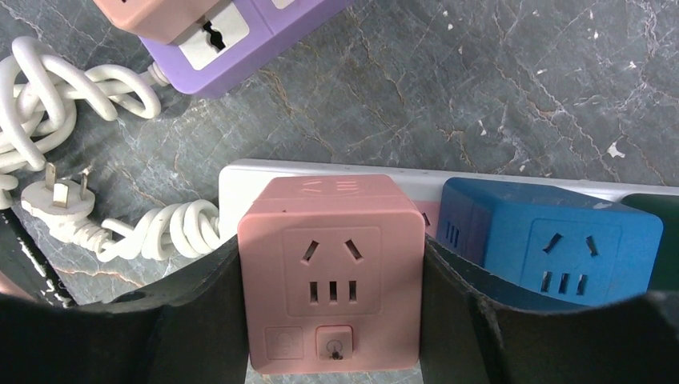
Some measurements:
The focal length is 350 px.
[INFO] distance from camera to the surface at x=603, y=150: 19.7 cm
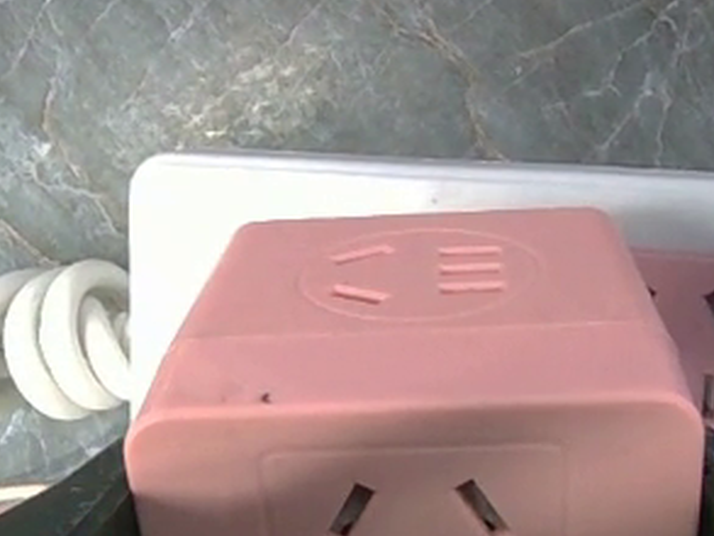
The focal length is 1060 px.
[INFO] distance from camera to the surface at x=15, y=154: 24.3 cm
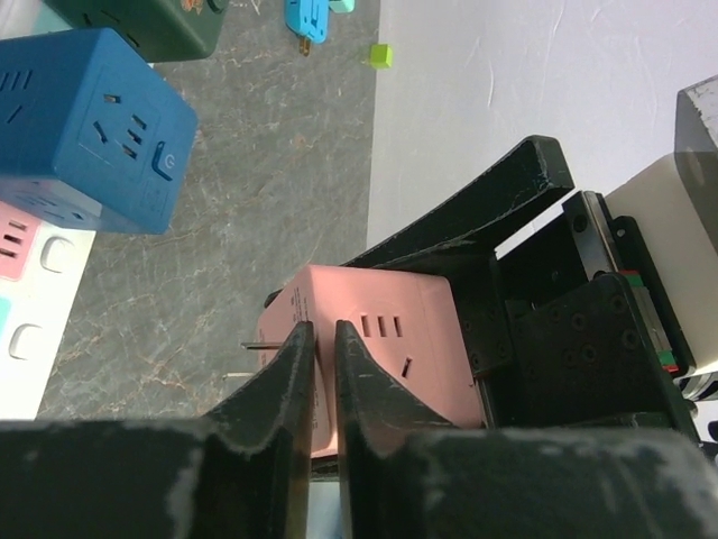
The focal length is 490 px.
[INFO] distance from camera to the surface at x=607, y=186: 69.5 cm
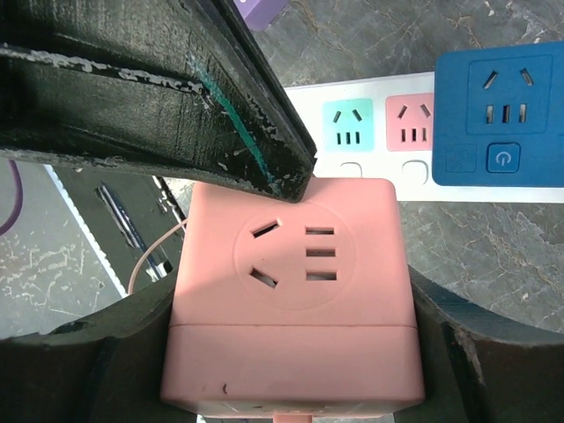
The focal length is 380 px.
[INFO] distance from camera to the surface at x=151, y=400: 8.2 cm
